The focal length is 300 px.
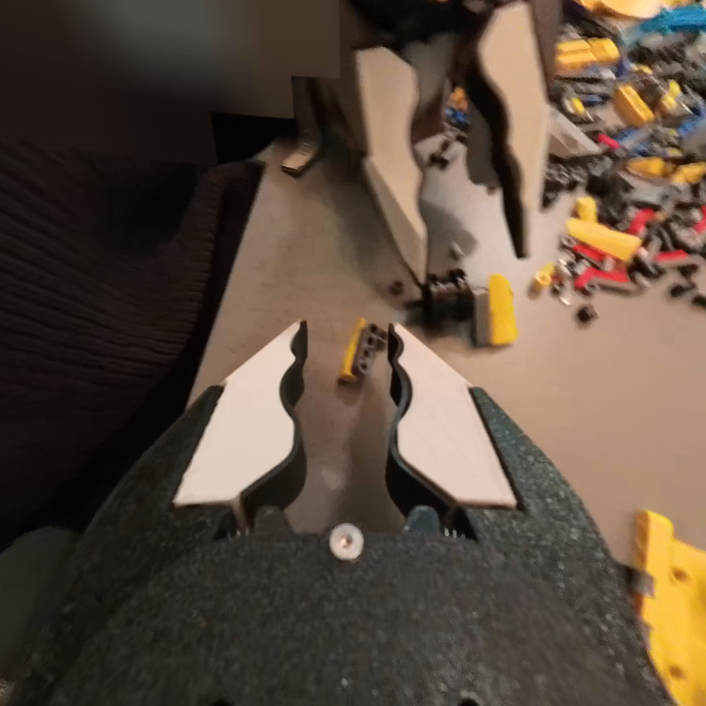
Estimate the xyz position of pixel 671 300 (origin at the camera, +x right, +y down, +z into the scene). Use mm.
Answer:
(180, -30, 168)

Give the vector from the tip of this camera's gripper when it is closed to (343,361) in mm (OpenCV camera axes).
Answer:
(-6, 20, 24)

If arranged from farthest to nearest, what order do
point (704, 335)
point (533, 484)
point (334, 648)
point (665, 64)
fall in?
point (665, 64), point (704, 335), point (533, 484), point (334, 648)

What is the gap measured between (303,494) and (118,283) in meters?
0.142

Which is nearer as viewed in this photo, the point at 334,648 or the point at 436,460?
the point at 334,648

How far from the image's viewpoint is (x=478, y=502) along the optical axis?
0.062m

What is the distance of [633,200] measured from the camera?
7.36 inches

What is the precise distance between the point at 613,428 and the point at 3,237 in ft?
0.894

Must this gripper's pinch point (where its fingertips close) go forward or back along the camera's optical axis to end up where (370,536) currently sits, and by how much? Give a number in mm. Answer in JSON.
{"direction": "back", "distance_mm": 100}

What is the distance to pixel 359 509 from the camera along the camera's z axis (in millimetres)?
146

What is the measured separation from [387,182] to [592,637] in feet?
0.507

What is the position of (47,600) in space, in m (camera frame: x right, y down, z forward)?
(-0.226, 0.183, 0.219)

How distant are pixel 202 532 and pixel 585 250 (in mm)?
233

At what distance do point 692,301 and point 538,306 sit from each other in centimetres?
8.0

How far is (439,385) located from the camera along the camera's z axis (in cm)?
9.4

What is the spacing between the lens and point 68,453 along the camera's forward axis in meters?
0.129

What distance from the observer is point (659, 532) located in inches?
4.87

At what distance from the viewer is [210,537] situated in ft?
0.183

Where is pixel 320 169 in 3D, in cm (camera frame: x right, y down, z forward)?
(-2.7, -14.9, 24.1)

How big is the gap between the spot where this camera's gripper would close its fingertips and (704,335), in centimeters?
18.8

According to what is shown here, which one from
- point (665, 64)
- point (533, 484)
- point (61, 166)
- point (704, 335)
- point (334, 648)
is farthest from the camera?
point (665, 64)

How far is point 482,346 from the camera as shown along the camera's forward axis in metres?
0.170

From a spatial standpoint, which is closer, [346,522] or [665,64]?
[346,522]

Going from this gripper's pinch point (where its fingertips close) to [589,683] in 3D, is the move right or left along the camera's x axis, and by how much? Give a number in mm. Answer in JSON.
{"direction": "right", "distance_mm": 30}

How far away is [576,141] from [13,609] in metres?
0.525

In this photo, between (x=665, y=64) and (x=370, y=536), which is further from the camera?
(x=665, y=64)

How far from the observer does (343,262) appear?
204 mm
